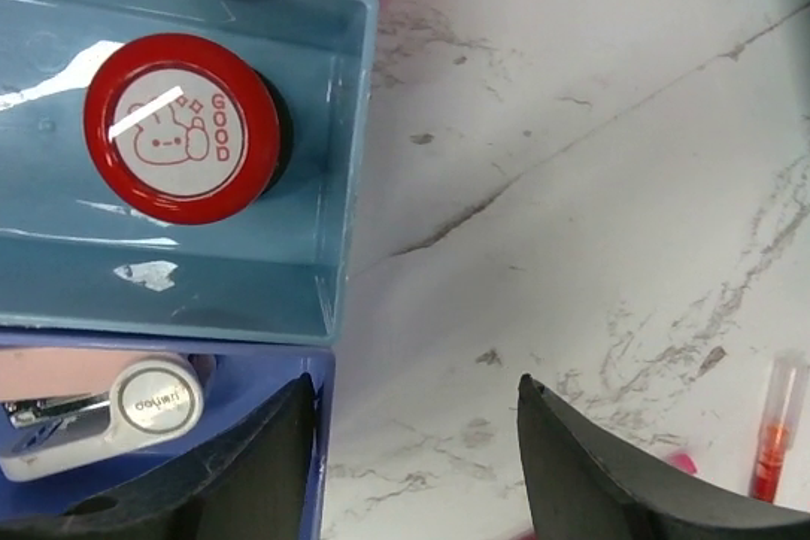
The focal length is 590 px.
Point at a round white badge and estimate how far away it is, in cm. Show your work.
Location: (178, 135)
Endpoints: (143, 179), (215, 84)
Span in pixels = sqrt((215 - 143)^2 + (179 - 84)^2) = 119 px
Actual span ≈ 2.8 cm
Distance from the camera = focal length * actual span / span in pixels = 590 * 2.8 / 119 = 13.9 cm
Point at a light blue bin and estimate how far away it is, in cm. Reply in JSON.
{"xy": [48, 251], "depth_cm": 16.7}
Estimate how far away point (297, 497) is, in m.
0.126
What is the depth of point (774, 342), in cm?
25.2
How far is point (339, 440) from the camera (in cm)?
21.9
